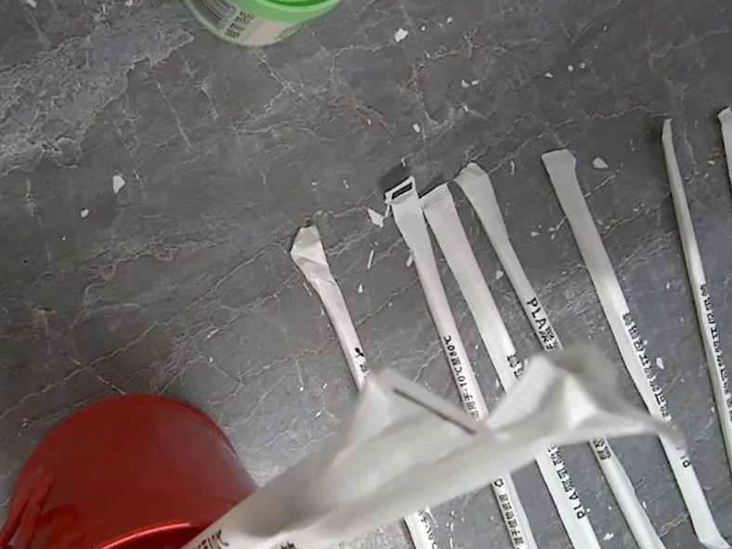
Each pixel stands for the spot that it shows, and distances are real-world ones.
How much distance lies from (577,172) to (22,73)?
25.3cm

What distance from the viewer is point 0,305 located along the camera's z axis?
0.210 m

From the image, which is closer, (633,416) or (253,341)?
(253,341)

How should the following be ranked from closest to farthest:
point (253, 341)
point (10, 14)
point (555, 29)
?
point (10, 14) → point (253, 341) → point (555, 29)

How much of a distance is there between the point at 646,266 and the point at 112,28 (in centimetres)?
27.8

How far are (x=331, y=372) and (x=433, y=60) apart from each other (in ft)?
0.448

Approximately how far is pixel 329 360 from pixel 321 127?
0.093 m

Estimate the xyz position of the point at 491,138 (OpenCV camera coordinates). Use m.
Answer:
(0.055, -0.059, 0.302)

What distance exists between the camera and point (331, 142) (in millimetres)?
266

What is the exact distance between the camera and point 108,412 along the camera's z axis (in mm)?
217

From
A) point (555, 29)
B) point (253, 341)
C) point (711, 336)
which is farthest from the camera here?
point (711, 336)

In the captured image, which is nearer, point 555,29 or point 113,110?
point 113,110

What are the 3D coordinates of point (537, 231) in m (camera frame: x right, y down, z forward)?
(0.078, -0.019, 0.316)

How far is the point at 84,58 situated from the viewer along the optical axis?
0.220m

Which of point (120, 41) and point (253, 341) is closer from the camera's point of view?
point (120, 41)

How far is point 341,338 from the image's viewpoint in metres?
0.270

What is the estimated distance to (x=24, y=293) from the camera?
0.214m

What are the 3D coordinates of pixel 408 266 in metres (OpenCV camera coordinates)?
(0.016, -0.004, 0.286)

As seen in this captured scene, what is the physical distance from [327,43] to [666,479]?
275 mm

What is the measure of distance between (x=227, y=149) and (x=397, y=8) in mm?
97

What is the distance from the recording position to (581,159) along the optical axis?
12.84 inches

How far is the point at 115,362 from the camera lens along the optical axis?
0.230 metres

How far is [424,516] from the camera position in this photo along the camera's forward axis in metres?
0.294
